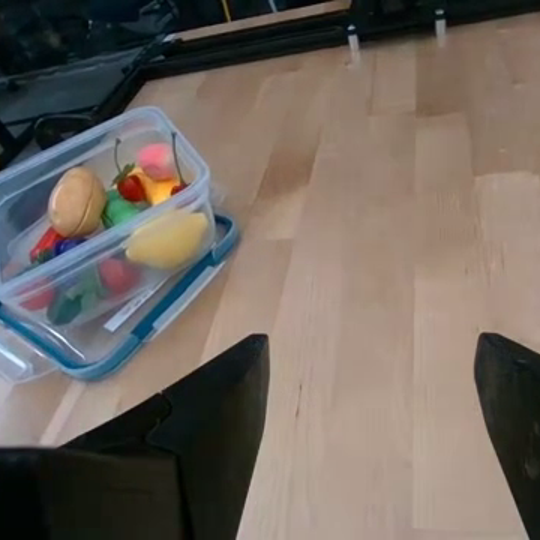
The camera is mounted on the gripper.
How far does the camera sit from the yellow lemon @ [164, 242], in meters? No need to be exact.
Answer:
Around 0.34 meters
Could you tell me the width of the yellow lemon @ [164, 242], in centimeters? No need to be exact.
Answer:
Around 6 centimeters
